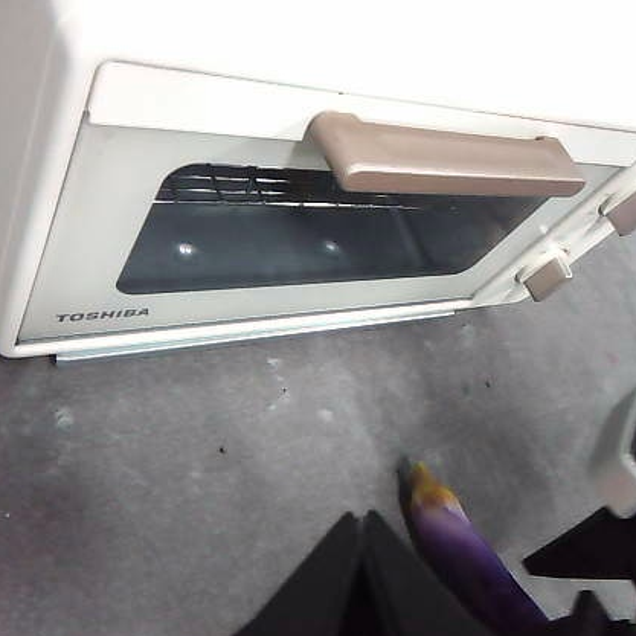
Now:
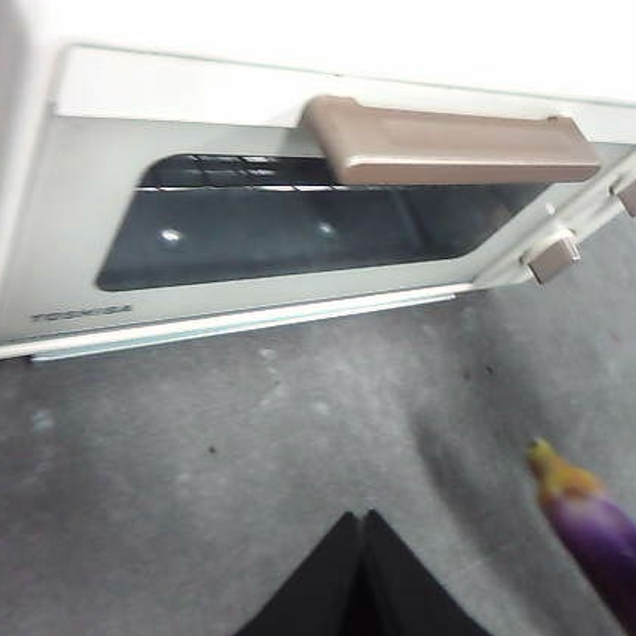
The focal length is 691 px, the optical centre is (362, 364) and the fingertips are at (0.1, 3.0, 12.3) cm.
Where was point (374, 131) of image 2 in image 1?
[374, 144]
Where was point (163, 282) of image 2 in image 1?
[180, 288]
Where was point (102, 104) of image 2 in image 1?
[132, 115]
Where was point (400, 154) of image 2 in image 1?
[398, 165]
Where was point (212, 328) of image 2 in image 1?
[224, 335]
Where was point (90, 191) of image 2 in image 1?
[117, 196]
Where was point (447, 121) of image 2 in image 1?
[442, 137]
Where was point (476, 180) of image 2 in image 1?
[469, 191]
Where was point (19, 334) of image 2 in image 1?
[45, 333]
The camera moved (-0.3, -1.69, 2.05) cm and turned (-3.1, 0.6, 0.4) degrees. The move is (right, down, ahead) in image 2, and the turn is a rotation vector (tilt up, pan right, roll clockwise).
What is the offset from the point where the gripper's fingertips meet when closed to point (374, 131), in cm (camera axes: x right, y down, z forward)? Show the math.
Same point in image 1: (374, 144)
Lens distortion: small
With the camera's turn undone = (374, 144) rotated by (3.1, -0.6, -0.4) degrees = (365, 102)
Disparity in y = 102 - 131 = -29 px
Pixels from centre = 102 - 364 = -262 px
Depth = (focal length * move down - pixels from centre * move ahead) / disparity = (691 * (-1.69) - (-262) * 2.05) / (-29) = (-1167.79 - (-537.1)) / (-29) = -630.69 / (-29) = 21.7 cm
Right of the camera = (x - centre x) * depth / focal length = (374 - 362) * 21.7 / 691 = 0.4 cm
Down from the camera = (y - centre y) * depth / focal length = (131 - 364) * 21.7 / 691 = -7.3 cm
Offset = (right, down, depth) - fingertips = (0.4, -7.3, 21.7) - (0.1, 3.0, 12.3) = (0.3, -10.3, 9.4) cm
If I closed now, would that point be between the fingertips? no
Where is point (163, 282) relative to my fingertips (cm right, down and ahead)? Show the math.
Same point in image 1: (180, 288)
Lens distortion: small
With the camera's turn undone = (180, 288) rotated by (3.1, -0.6, -0.4) degrees = (170, 251)
Disparity in y = 251 - 282 = -31 px
Pixels from centre = 251 - 364 = -113 px
Depth = (focal length * move down - pixels from centre * move ahead) / disparity = (691 * (-1.69) - (-113) * 2.05) / (-31) = (-1167.79 - (-231.65)) / (-31) = -936.14 / (-31) = 30.2 cm
Right of the camera = (x - centre x) * depth / focal length = (163 - 362) * 30.2 / 691 = -8.7 cm
Down from the camera = (y - centre y) * depth / focal length = (282 - 364) * 30.2 / 691 = -3.6 cm
Offset = (right, down, depth) - fingertips = (-8.7, -3.6, 30.2) - (0.1, 3.0, 12.3) = (-8.8, -6.6, 17.9) cm
If I closed now, would that point be between the fingertips? no
